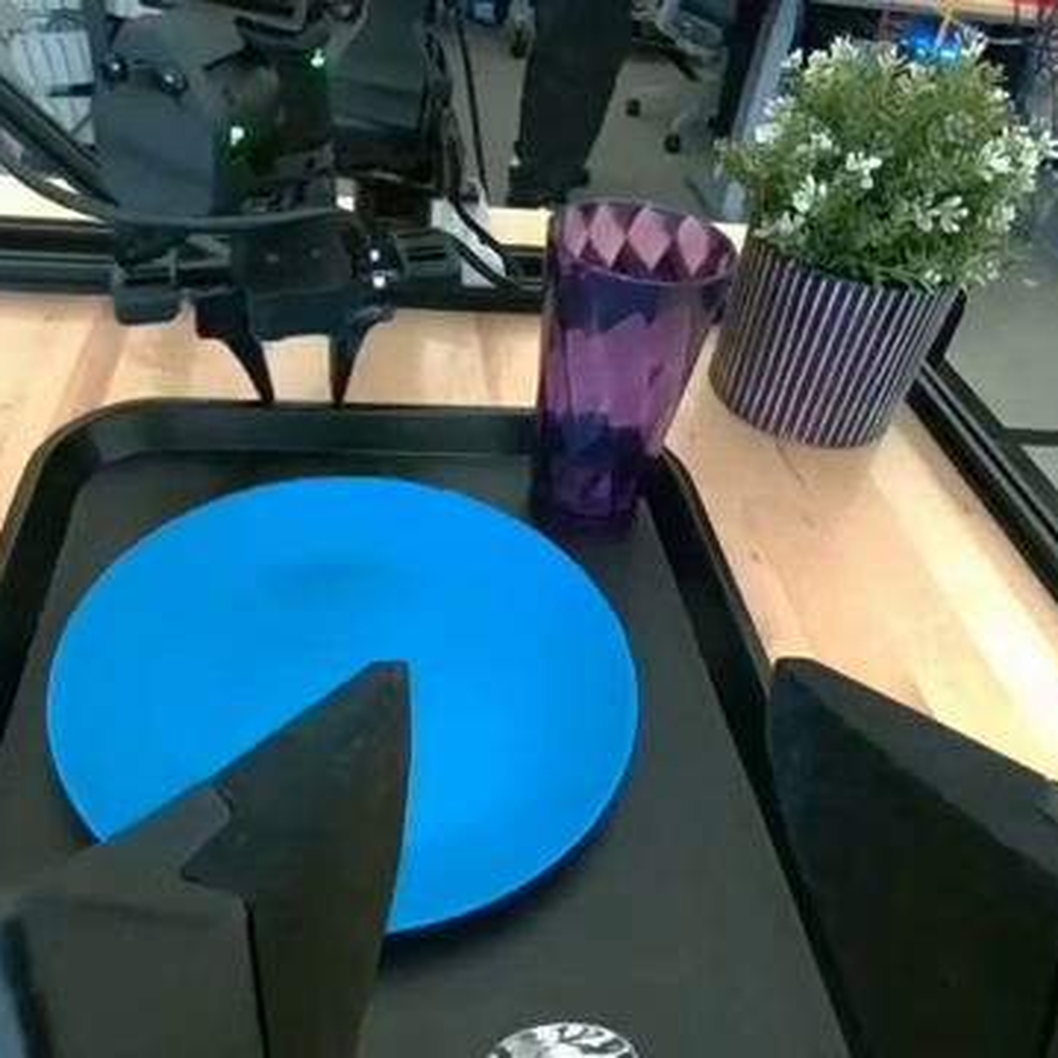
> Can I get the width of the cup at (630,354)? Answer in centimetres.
7.4 cm
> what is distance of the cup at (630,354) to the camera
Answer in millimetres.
438 mm
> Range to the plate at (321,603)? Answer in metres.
0.442 m
